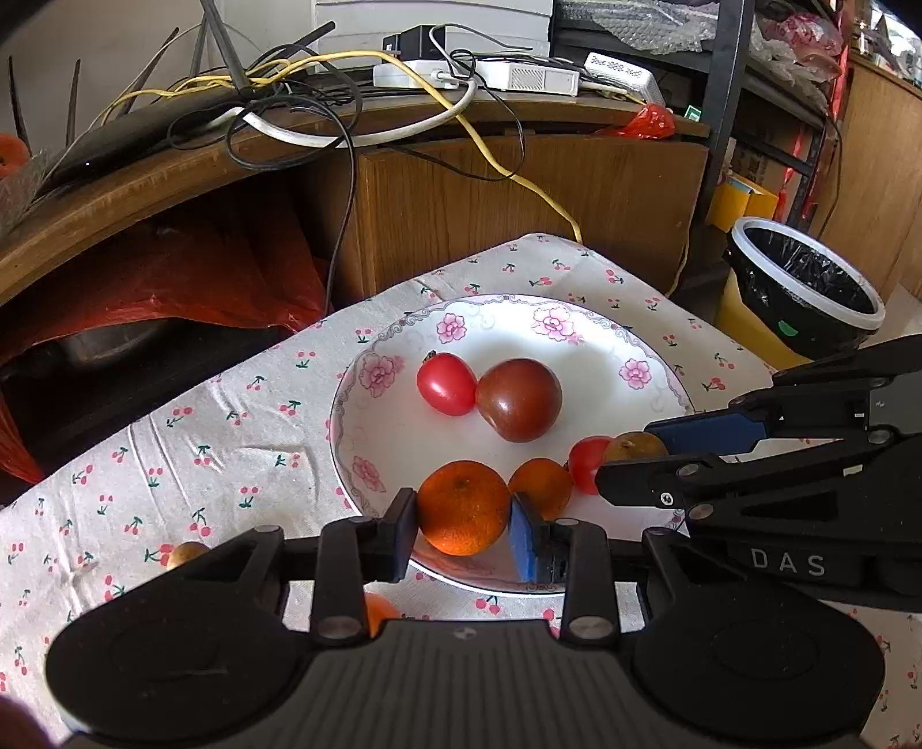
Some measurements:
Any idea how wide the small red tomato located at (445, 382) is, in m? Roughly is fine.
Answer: I'd say 0.03 metres.
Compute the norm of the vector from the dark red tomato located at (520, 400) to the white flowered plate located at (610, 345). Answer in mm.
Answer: Just about 80 millimetres.
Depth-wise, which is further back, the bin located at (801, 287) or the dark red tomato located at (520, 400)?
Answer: The bin is farther.
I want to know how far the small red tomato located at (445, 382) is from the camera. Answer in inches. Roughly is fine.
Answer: Estimated at 8 inches.
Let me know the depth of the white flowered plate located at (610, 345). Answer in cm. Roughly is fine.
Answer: Approximately 23 centimetres.
